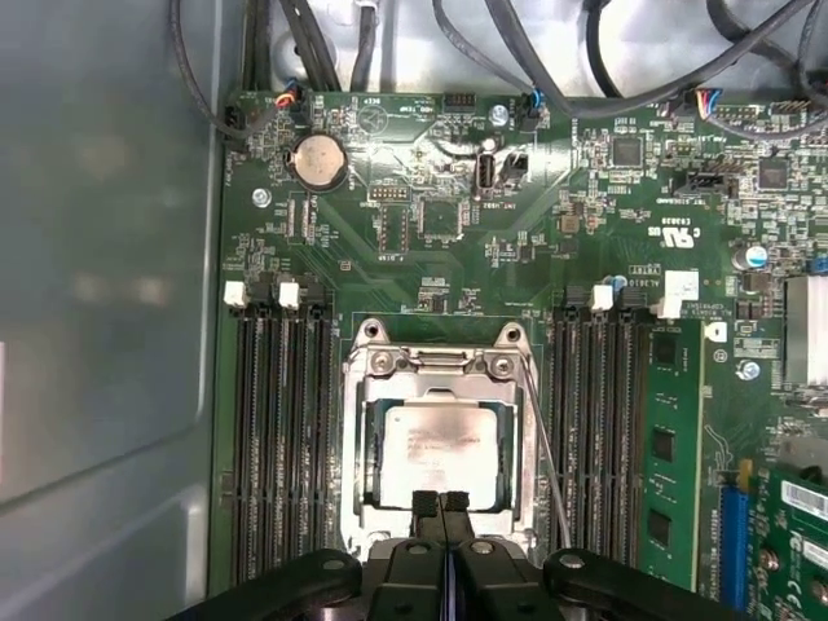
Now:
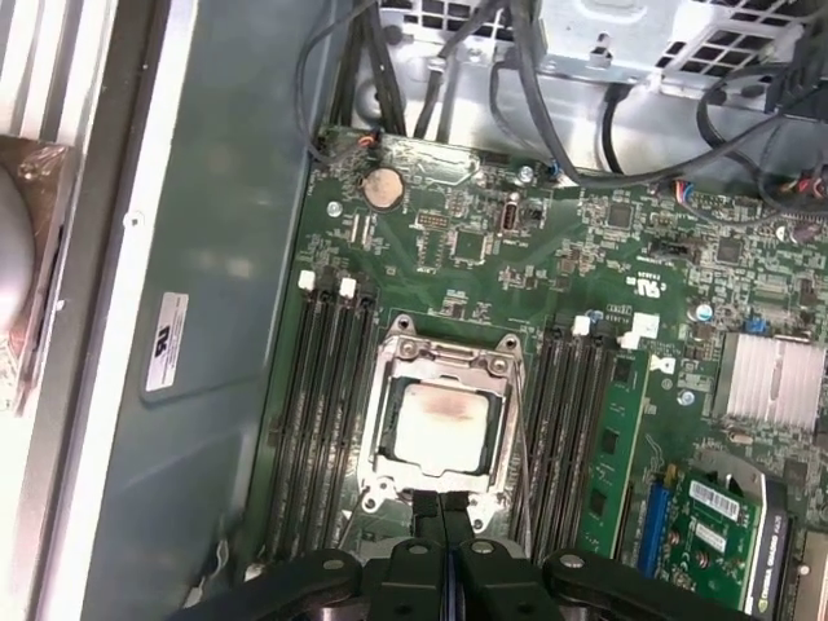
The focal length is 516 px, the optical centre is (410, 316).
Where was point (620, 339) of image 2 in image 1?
[654, 308]
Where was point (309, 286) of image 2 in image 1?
[240, 301]
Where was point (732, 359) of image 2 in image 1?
[803, 311]
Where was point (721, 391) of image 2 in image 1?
[792, 355]
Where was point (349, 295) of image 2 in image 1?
[294, 305]
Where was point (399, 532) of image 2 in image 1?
hidden
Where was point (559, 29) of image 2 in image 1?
out of view
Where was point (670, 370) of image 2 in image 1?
[722, 338]
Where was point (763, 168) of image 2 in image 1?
[804, 61]
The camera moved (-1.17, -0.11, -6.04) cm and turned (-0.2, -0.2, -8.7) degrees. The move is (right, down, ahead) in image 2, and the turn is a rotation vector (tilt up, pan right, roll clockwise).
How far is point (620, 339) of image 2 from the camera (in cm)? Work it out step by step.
Same point in image 1: (654, 308)
Lens distortion: small
Without the rotation = (654, 308) rotated by (0.2, 0.2, 8.7) degrees = (655, 343)
Parallax in x = 655 - 620 = 35 px
Pixels from centre = 655 - 410 = 245 px
Depth = (focal length * move right - pixels from centre * move ahead) / parallax = (516 * (-1.17) - 245 * (-6.04)) / 35 = (-603.72 - (-1479.8)) / 35 = 876.08 / 35 = 25.0 cm
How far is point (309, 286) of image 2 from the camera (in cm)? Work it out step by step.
Same point in image 1: (240, 301)
Lens distortion: small
Without the rotation = (240, 301) rotated by (0.2, 0.2, 8.7) degrees = (246, 274)
Parallax in x = 246 - 309 = -63 px
Pixels from centre = 246 - 410 = -164 px
Depth = (focal length * move right - pixels from centre * move ahead) / parallax = (516 * (-1.17) - (-164) * (-6.04)) / (-63) = (-603.72 - 990.56) / (-63) = -1594.28 / (-63) = 25.3 cm
